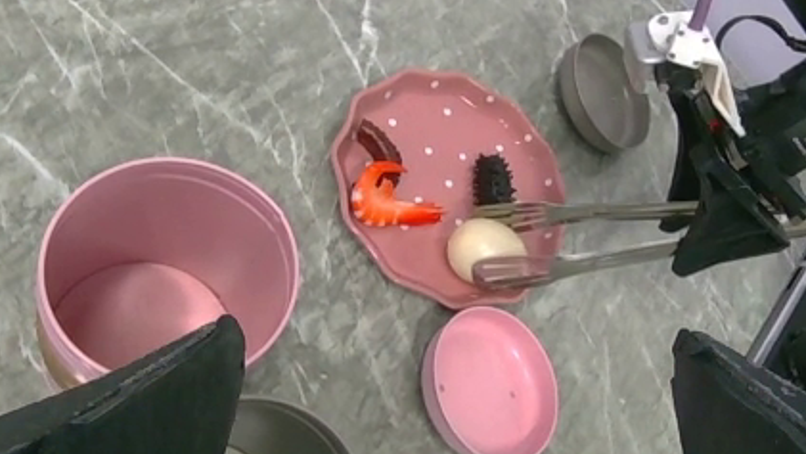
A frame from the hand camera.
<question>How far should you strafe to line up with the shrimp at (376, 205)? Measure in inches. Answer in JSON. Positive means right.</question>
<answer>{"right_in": -2.9}</answer>
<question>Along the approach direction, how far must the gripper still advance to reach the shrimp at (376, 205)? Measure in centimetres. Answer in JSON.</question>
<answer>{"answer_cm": 27.7}</answer>
